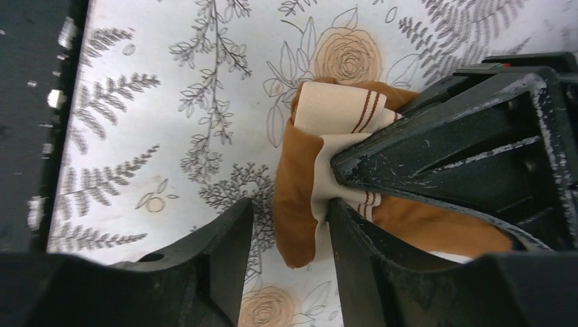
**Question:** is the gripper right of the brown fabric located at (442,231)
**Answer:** No.

